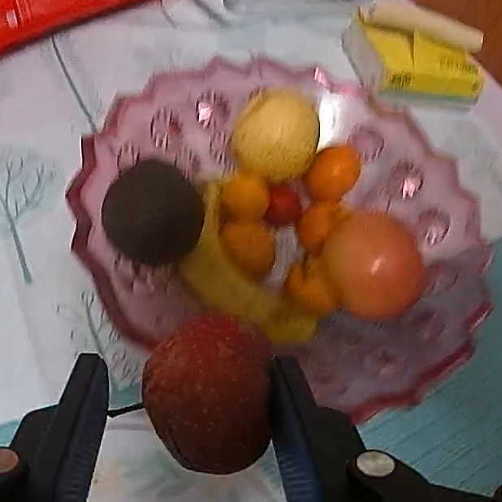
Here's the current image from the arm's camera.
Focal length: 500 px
Mirror the photo across its vertical centre line. From the banana, which way is the dark avocado now, right or left? Right
Which direction, left or right in the image, do you nudge the dark avocado to move it nearer the pale round melon? Right
Turn the picture a quarter turn clockwise: would the little red fruit @ <284, 205> be below or above the large peach-coloured fruit @ <374, 266>? Above
To guide a person at the camera from the large peach-coloured fruit @ <374, 266> to the pale round melon, do I say go left or right? Left
Taking x to grow rightward, would the offset dx = x_centre - x_object for the pink bowl @ <451, 343> be positive or negative? Negative
